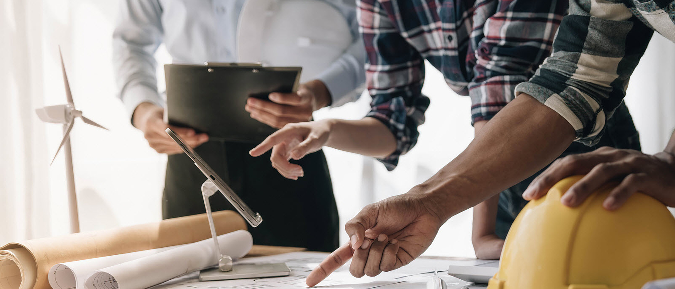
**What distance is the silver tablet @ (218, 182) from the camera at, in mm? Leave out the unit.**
1159

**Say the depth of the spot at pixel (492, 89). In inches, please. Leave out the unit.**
48.8

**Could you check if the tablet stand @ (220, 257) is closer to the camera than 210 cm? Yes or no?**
yes

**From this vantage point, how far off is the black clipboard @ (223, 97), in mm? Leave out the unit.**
1497

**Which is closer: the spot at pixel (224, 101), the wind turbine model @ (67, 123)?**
wind turbine model @ (67, 123)

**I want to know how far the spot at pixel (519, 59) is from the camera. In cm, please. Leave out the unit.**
122.4

